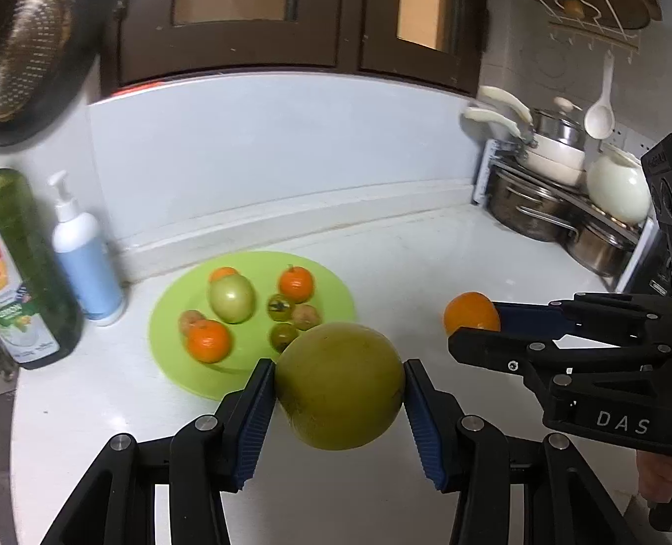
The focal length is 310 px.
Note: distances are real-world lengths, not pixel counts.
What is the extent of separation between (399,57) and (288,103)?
0.272 metres

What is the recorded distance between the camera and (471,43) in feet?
1.650

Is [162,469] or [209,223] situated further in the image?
[209,223]

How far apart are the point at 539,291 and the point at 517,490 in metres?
0.327

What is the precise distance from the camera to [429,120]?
49.4 centimetres

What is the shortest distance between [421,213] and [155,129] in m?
0.491

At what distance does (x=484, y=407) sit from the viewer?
9.42 inches

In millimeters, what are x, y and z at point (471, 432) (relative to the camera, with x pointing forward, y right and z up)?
(67, 36, -43)

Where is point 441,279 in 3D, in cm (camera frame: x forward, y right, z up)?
(40.4, 14.6, -0.9)

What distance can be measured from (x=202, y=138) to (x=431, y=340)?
0.363 m

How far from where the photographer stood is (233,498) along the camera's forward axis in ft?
0.540

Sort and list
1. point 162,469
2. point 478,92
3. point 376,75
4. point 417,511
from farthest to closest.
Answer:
point 478,92 > point 376,75 > point 417,511 > point 162,469

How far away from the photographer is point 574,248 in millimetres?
501

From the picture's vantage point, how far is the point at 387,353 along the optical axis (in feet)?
0.345

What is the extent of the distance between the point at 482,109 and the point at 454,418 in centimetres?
66.7

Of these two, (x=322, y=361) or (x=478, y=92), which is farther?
(x=478, y=92)

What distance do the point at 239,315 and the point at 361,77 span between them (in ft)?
1.273

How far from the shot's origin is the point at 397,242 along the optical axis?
0.479m

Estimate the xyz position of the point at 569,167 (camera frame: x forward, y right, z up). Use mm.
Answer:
(455, 470, 220)

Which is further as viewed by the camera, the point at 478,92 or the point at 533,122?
the point at 478,92

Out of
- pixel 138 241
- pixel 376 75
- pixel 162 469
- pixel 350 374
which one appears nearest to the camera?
pixel 162 469

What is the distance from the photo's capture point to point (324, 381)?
9.2 centimetres

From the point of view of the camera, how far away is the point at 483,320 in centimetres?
14.1
